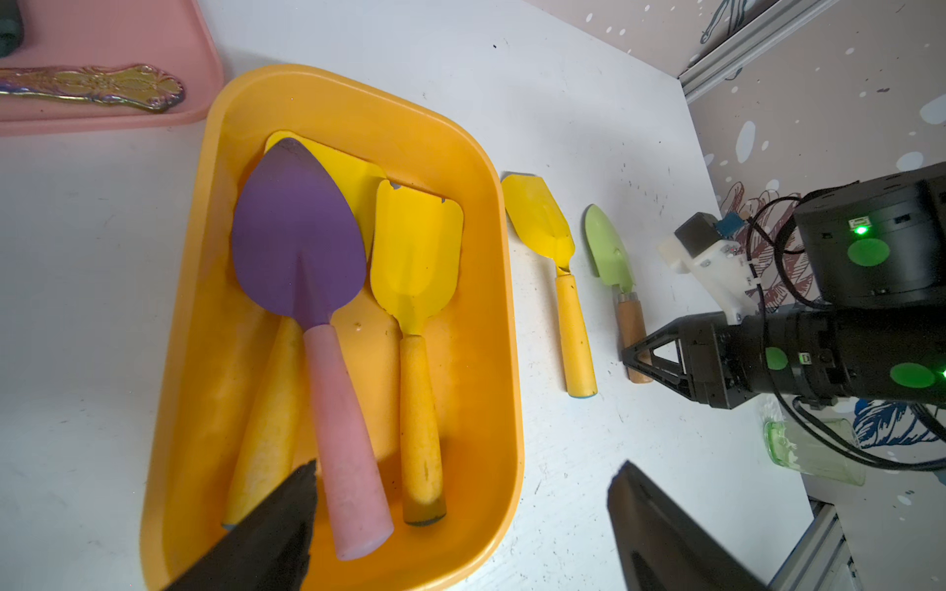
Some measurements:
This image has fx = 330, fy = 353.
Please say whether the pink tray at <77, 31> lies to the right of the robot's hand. No
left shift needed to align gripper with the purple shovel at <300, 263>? Yes
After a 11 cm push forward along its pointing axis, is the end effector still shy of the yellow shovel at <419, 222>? Yes
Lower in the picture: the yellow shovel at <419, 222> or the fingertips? The fingertips
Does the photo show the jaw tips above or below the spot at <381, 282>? Below
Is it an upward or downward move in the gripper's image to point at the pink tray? Up
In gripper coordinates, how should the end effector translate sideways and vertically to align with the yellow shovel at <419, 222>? Left by 3.4 cm, then up by 2.0 cm
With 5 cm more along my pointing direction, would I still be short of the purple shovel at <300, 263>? Yes
